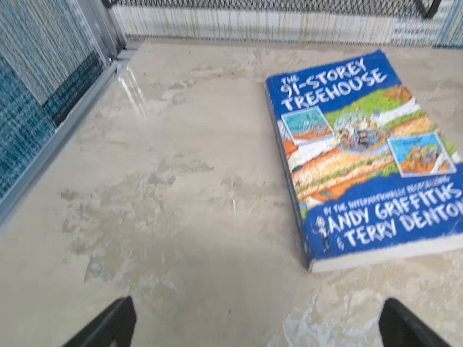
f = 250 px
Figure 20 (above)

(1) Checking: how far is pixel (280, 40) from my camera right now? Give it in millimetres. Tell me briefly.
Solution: Close to 387 millimeters.
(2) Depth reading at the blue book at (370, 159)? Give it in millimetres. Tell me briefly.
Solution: Around 194 millimeters.
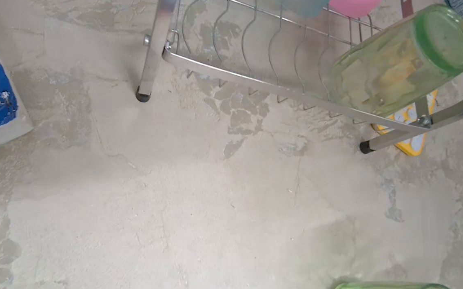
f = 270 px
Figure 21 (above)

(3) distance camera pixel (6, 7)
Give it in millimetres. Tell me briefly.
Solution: Estimated at 250 millimeters.
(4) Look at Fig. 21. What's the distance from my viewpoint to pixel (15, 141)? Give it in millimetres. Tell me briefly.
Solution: Approximately 220 millimeters.
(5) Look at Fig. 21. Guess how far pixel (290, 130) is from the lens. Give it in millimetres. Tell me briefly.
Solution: 374 millimeters.
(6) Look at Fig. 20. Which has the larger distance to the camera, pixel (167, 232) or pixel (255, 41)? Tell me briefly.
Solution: Pixel (255, 41) is deeper.
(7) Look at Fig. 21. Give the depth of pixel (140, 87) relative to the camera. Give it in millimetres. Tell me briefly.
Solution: It's about 270 millimeters away.
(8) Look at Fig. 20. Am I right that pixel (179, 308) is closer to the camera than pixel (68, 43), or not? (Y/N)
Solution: Y
